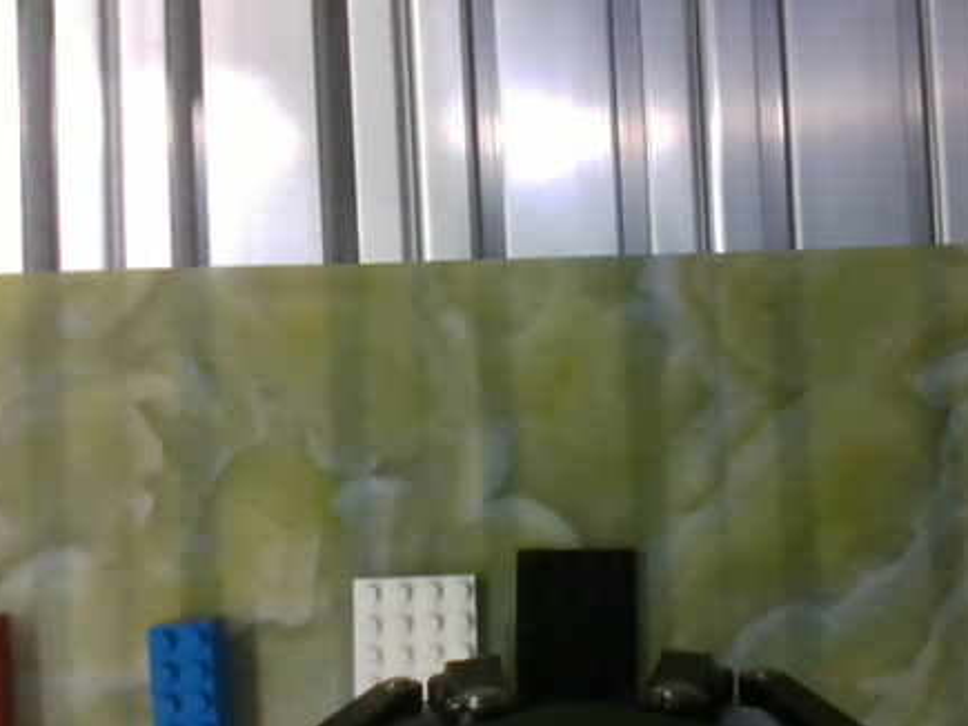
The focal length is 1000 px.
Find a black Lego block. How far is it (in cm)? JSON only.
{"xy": [577, 586], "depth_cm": 26.6}
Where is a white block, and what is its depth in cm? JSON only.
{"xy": [415, 611], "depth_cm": 26.4}
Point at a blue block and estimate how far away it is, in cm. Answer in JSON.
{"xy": [185, 644], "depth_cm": 25.5}
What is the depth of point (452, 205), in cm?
27.4
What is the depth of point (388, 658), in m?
0.263
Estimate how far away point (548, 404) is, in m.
0.271
